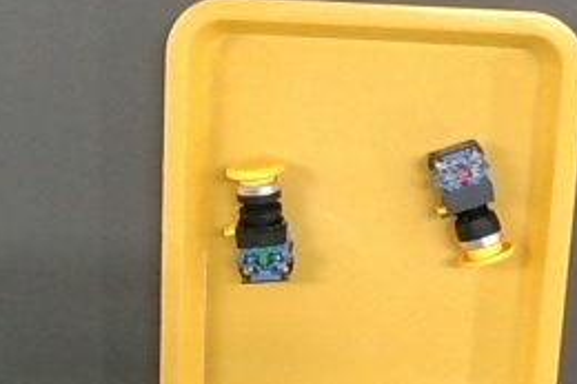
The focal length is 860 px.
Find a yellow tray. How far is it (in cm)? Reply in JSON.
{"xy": [382, 374], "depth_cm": 59.9}
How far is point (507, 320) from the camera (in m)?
0.587
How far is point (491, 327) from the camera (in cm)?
58.9
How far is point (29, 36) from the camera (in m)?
0.580
